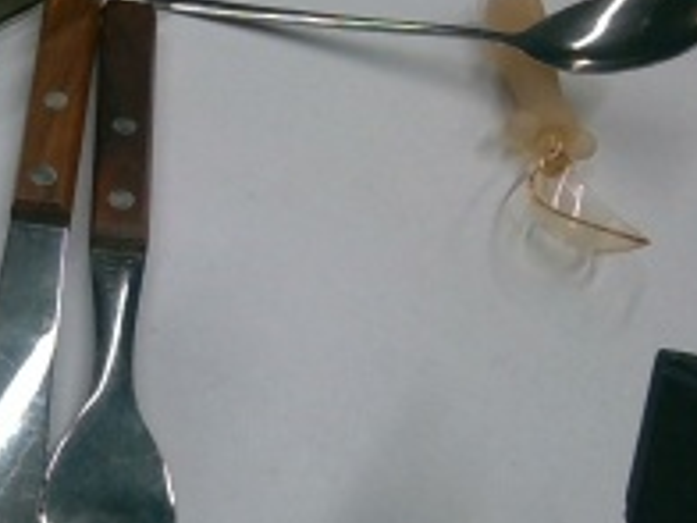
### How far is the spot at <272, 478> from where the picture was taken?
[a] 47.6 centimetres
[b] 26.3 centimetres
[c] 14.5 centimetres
[c] 14.5 centimetres

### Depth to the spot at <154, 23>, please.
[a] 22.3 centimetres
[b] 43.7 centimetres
[a] 22.3 centimetres

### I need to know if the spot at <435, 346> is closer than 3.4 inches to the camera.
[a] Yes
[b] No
[b] No

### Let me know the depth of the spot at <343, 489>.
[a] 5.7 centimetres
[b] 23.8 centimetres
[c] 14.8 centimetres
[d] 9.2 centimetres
[c] 14.8 centimetres

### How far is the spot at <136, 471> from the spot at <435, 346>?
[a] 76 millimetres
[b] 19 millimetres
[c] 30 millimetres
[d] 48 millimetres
[a] 76 millimetres

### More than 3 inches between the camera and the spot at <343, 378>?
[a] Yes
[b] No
[a] Yes

